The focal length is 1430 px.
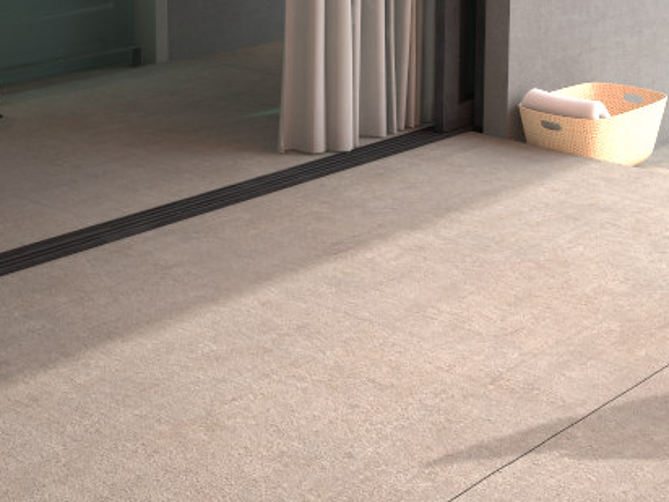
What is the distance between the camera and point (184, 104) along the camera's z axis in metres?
6.53

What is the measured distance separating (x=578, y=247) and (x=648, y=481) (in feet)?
5.07

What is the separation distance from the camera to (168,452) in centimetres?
345

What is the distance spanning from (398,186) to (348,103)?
0.49 meters

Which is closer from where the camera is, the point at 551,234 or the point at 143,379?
the point at 143,379

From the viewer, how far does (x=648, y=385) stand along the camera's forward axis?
148 inches

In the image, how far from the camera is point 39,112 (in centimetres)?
638

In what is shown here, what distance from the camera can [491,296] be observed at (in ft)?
14.3

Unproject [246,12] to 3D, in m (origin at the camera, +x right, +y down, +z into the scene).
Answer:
(-0.48, -1.28, 7.72)

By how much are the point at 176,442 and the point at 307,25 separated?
2478 mm

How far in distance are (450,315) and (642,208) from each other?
1.24 m

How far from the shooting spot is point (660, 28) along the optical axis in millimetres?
6788

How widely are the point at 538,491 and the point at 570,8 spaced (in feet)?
11.0

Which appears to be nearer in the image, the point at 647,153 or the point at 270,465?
the point at 270,465

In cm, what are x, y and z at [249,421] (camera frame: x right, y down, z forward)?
(-20, 40, 359)

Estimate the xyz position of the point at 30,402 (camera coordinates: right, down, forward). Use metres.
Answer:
(-0.75, 0.36, 3.71)

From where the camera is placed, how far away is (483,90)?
19.9ft

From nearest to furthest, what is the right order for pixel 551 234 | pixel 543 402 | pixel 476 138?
pixel 543 402 < pixel 551 234 < pixel 476 138

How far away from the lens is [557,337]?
13.3 ft

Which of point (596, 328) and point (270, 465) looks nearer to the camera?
point (270, 465)

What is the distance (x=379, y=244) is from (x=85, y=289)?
969 mm

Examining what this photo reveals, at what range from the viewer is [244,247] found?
15.6ft

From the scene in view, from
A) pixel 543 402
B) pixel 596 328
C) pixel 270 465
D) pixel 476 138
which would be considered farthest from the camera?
pixel 476 138
